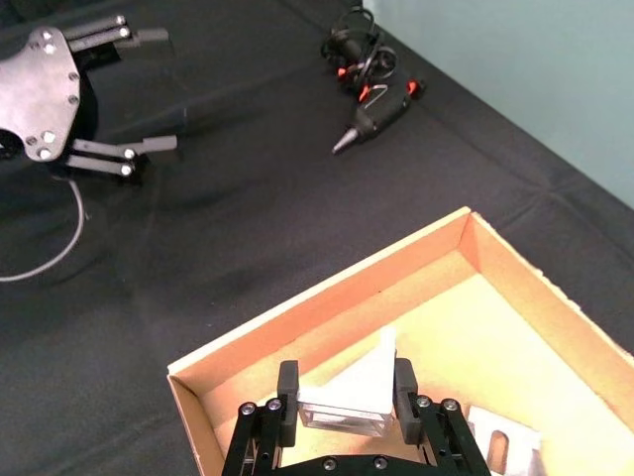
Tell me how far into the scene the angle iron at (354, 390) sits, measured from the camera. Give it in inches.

5.8 inches.

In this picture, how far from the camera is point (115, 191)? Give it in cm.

32.7 centimeters.

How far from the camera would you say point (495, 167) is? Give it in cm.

31.5 centimeters.

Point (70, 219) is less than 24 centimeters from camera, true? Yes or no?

No.

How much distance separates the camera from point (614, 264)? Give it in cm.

25.9 centimeters.

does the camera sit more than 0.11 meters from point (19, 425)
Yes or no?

Yes.

